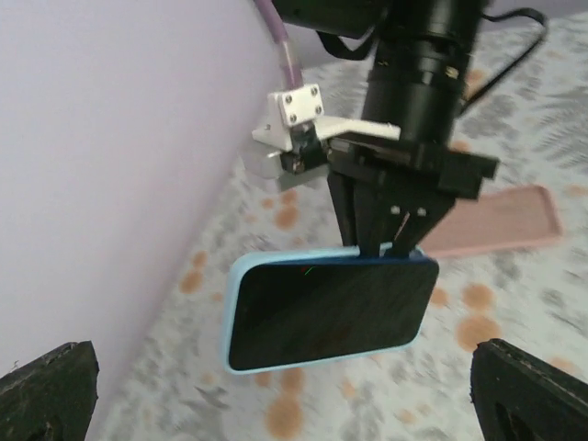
| camera depth of the surface at (401,110) | 22.7 cm |
| the light-blue case at (228,321) distance from lens | 21.7 cm |
| Euclidean distance the surface at (182,352) to the surface at (107,55) | 41.2 cm |
| the phone at (325,309) depth value | 24.2 cm |
